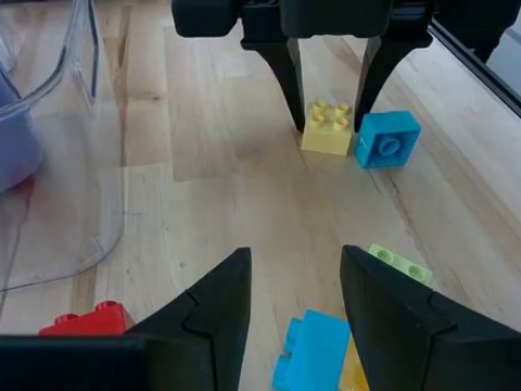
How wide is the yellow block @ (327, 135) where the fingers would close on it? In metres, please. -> Just about 0.03 metres.
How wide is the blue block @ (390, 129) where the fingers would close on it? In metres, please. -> Just about 0.04 metres.
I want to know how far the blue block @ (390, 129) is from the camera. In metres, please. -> The depth is 0.22 metres.
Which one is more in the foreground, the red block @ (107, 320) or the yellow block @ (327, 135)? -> The nearer one is the red block.
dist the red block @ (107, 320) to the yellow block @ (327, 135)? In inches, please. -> It comes to 7 inches.
